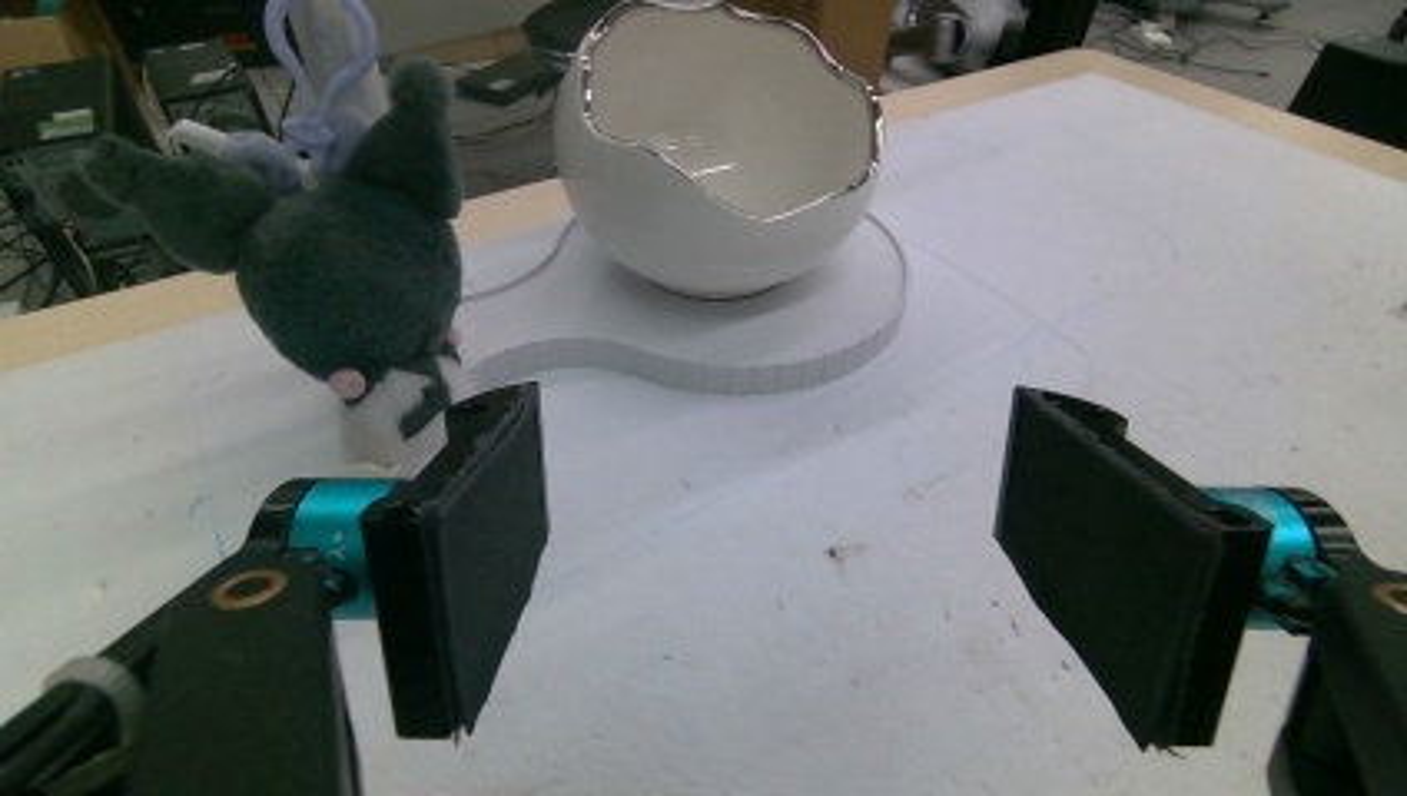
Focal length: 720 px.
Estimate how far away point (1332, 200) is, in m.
0.429
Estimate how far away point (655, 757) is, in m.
0.190
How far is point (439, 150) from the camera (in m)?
0.209
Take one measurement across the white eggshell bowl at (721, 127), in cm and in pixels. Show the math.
Physical size ≈ 12.4 cm
Opposite edges: (558, 112), (871, 190)
Size in pixels = √((871 − 558)² + (190 − 112)²) = 323 px
